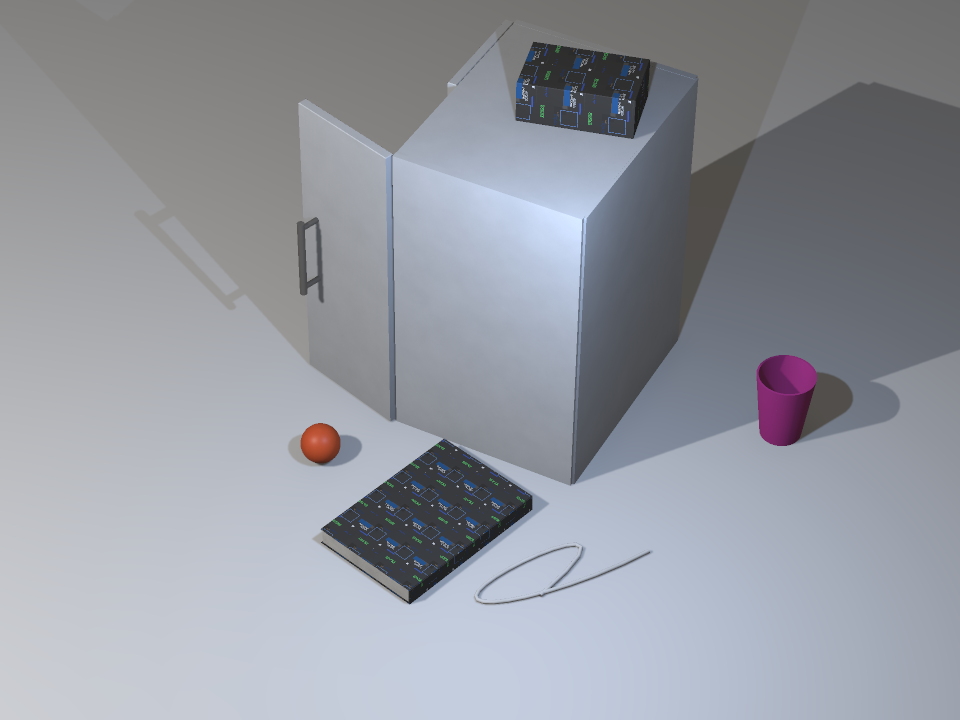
(1) the point at 687,261 vs the box at pixel 582,90, which is further away
Reply in plain English.
Solution: Of the two, the point at 687,261 and the box at pixel 582,90, the farther is the point at 687,261.
(2) Distance of the ball at pixel 320,443 from the lens? Reply in plain English.
Solution: The ball at pixel 320,443 appears at a camera distance of 3.75 metres.
(3) What is the distance between the camera and the cup at pixel 784,397? Reply in plain English.
Solution: Measured from the camera, the cup at pixel 784,397 is 3.75 metres away.
(4) Please determine how far apart the box at pixel 582,90 and the point at 171,421 are. Reply in plain English.
Solution: The point at 171,421 lies at a distance from the box at pixel 582,90 of about 0.79 metres.
(5) The ball at pixel 320,443 from the cup at pixel 784,397, distance? Reply in plain English.
Solution: distance from the ball at pixel 320,443 to the cup at pixel 784,397 is roughly 0.65 metres
(6) Along the viewing direction, how far away is the point at 605,258? Reply in plain English.
Solution: The range from the camera to the point at 605,258 is 3.57 metres.
(7) What's the distance from my viewpoint to the point at 577,173? Reply in plain English.
Solution: Along the camera's viewing axis, the point at 577,173 is 3.52 metres out.
